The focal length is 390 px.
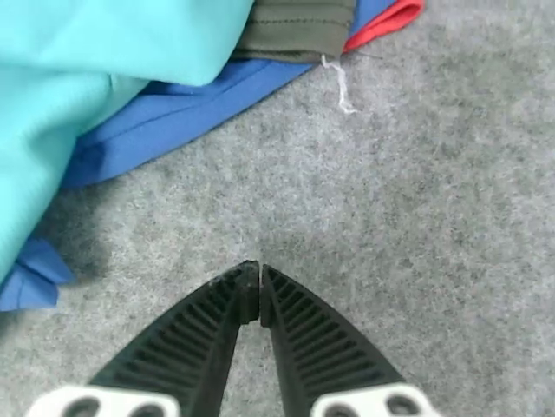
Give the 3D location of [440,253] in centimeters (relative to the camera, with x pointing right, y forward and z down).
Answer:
(5.4, 13.7, 1.5)

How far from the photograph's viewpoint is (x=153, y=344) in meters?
0.09

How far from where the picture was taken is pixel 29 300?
110mm

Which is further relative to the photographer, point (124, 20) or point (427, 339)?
point (427, 339)

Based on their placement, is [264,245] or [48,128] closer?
[48,128]

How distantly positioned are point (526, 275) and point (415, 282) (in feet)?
0.13

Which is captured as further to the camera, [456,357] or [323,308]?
[456,357]

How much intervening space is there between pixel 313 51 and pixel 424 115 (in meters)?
0.05

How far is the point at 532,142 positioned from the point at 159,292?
0.465ft

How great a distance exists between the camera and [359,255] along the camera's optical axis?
13.7 cm

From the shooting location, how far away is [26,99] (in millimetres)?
110

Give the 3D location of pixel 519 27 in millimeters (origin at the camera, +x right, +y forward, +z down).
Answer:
(85, 143, -66)

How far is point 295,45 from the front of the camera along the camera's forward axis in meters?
0.13

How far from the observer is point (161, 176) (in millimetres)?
139

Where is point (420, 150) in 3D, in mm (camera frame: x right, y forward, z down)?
(48, 140, -21)

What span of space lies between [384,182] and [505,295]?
0.06 meters

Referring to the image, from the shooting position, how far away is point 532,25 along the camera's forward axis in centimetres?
14.3

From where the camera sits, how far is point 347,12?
132 millimetres

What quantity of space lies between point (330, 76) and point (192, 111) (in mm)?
51

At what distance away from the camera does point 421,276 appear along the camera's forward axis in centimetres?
13.6
